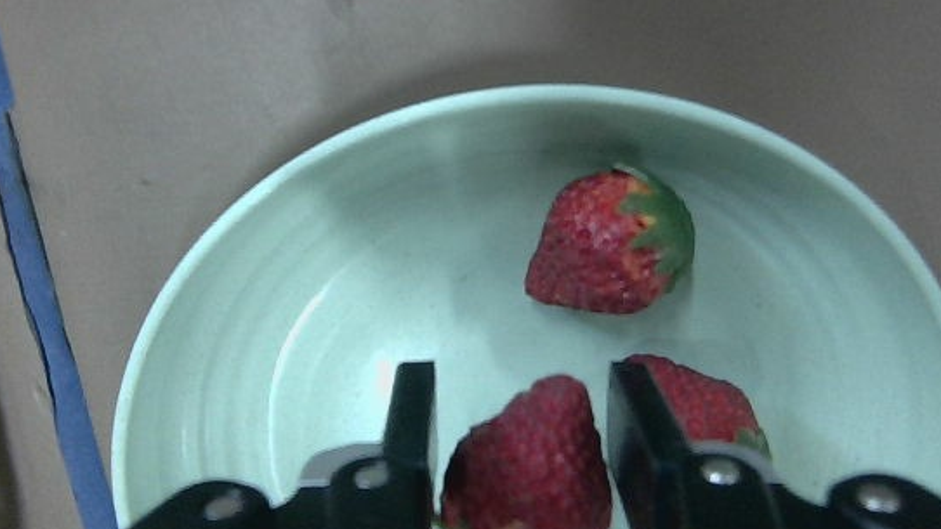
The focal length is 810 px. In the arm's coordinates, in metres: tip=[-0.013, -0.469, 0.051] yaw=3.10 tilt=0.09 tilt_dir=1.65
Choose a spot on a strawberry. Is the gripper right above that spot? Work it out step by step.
Strawberry: pixel (525, 491)
Spot straight below the gripper: (525, 415)
Error right in the picture ~ -0.001 m
Error up in the picture ~ -0.009 m
Picture right, in the arm's axes = (cos(yaw), sin(yaw)) = (cos(3.10), sin(3.10)) = (-0.999, 0.042)
Picture up, in the arm's axes = (-sin(yaw), cos(yaw)) = (-0.042, -0.999)
Move = error right * picture right + error up * picture up = -0.001 * (-0.999, 0.042) + (-0.009) * (-0.042, -0.999) = (0.001, 0.009) m
Goal = tip + move = (-0.013, -0.469) + (0.001, 0.009) = (-0.012, -0.460) m
Length of the move = sqrt(0.001**2 + 0.009**2) = 0.009 m
Lined up (within 0.02 m)? 0.009 < 0.02, so yes
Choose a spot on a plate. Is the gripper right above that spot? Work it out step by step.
Plate: pixel (381, 248)
Spot straight below the gripper: (525, 415)
Error right in the picture ~ -0.031 m
Error up in the picture ~ 0.023 m
Picture right, in the arm's axes = (cos(yaw), sin(yaw)) = (cos(3.10), sin(3.10)) = (-0.999, 0.042)
Picture up, in the arm's axes = (-sin(yaw), cos(yaw)) = (-0.042, -0.999)
Move = error right * picture right + error up * picture up = -0.031 * (-0.999, 0.042) + 0.023 * (-0.042, -0.999) = (0.030, -0.024) m
Goal = tip + move = (-0.013, -0.469) + (0.030, -0.024) = (0.017, -0.493) m
Length of the move = sqrt(0.030**2 + (-0.024)**2) = 0.038 m
Lined up (within 0.02 m)? 0.038 >= 0.02, so no
